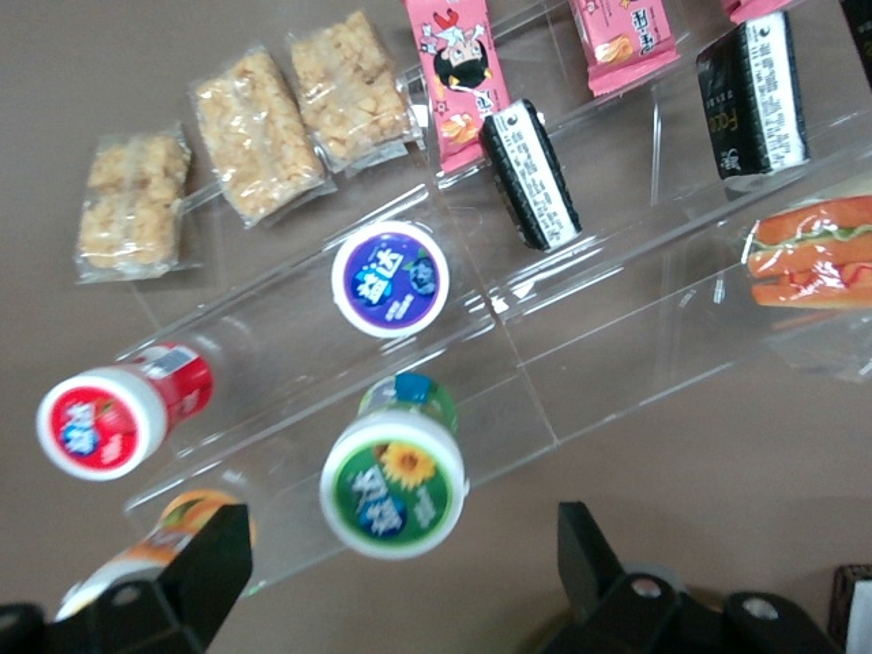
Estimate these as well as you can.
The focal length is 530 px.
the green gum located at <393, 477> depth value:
7.7 inches
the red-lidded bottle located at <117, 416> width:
2.0 inches
